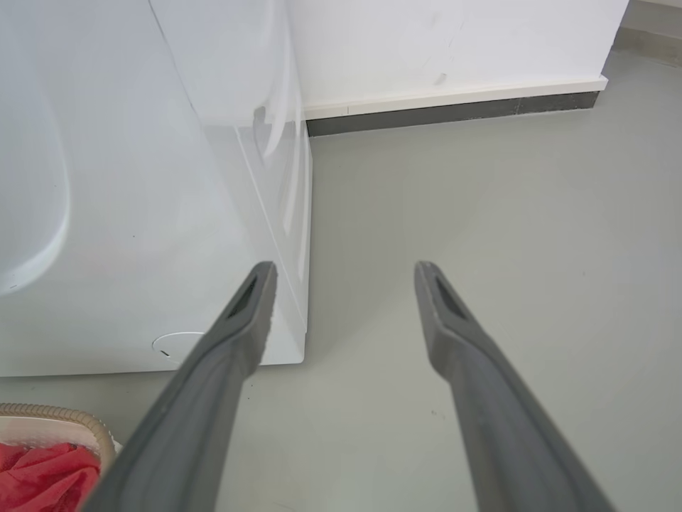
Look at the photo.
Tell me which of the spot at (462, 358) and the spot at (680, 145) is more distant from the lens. the spot at (680, 145)
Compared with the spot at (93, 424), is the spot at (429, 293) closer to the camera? yes
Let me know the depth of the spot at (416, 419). 436 mm
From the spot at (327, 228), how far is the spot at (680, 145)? 751 mm
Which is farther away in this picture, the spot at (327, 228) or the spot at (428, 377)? the spot at (327, 228)
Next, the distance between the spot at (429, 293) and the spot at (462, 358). 23 mm
